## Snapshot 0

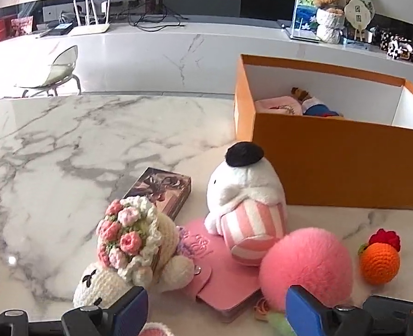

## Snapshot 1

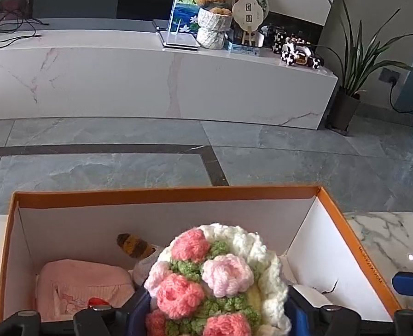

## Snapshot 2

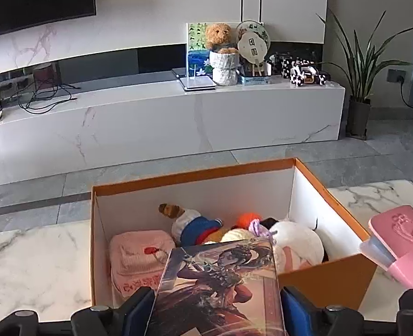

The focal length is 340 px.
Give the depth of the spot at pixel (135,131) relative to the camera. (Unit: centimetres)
151.9 centimeters.
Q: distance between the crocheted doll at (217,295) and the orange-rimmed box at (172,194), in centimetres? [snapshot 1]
18.4 centimeters.
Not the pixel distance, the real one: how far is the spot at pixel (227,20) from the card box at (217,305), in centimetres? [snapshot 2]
169.5 centimeters.
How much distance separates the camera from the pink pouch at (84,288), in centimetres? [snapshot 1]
27.2 centimeters.
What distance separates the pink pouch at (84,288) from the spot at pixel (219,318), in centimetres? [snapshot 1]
20.7 centimeters.
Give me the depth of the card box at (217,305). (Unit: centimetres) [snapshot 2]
12.4 centimeters.
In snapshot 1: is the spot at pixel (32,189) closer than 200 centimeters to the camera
Yes.
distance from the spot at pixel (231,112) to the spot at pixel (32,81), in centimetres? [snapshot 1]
85.2 centimeters.
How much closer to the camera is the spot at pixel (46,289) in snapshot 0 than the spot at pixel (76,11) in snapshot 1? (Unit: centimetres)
103.1 centimeters.
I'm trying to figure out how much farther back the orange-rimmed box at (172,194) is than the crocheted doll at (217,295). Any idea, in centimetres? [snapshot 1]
18.0 centimeters.
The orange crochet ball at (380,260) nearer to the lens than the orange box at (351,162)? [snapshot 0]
Yes.
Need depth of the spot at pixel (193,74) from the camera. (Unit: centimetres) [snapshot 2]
169.9 centimeters.
